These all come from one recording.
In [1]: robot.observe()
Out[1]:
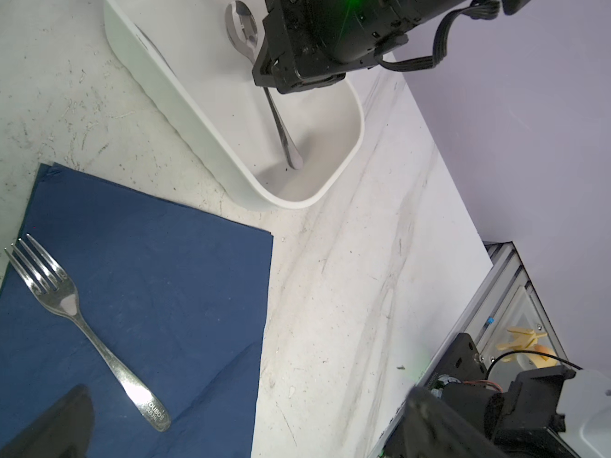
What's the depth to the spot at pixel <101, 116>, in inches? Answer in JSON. {"value_in": 9.2}
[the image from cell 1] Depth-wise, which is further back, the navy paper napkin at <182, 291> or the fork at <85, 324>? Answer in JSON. {"value": "navy paper napkin"}
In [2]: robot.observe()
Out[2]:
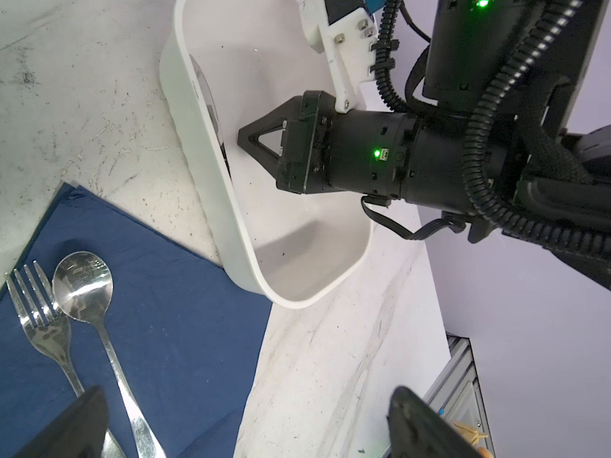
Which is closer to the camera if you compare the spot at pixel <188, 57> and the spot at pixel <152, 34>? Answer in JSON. {"value": "spot at pixel <188, 57>"}
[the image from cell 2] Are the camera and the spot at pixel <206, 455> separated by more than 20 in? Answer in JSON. {"value": false}
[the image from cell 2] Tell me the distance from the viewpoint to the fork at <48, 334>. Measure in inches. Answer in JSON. {"value_in": 6.8}
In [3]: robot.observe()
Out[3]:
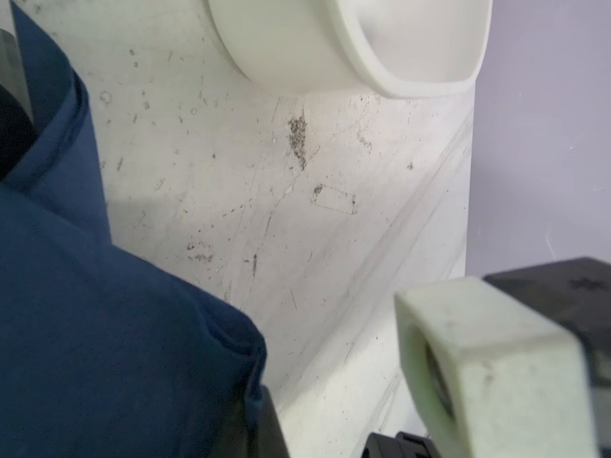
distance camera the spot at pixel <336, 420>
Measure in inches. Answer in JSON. {"value_in": 9.4}
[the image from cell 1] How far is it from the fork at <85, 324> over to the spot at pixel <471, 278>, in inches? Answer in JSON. {"value_in": 20.0}
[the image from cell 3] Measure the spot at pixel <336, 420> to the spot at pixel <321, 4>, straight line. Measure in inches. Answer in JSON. {"value_in": 9.6}
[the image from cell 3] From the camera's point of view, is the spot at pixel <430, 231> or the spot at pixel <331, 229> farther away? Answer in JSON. {"value": "spot at pixel <430, 231>"}
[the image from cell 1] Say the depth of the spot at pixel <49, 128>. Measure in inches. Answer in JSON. {"value_in": 8.2}
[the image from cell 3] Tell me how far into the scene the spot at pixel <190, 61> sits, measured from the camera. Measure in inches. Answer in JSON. {"value_in": 4.7}
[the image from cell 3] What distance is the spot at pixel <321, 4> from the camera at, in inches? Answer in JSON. {"value_in": 3.5}
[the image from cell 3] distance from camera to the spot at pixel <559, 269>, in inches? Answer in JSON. {"value_in": 3.2}
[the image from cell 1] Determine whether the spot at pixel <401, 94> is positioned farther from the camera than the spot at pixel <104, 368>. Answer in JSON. {"value": true}
